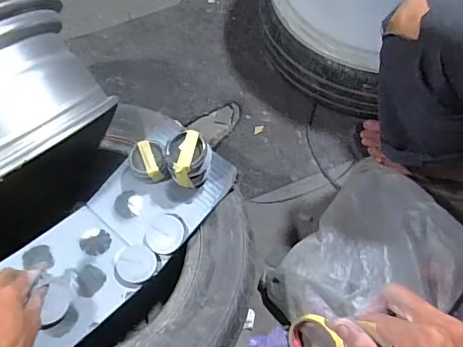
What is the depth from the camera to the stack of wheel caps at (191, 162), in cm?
65.2
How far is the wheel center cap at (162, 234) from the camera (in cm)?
65.9
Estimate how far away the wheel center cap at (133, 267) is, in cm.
64.9
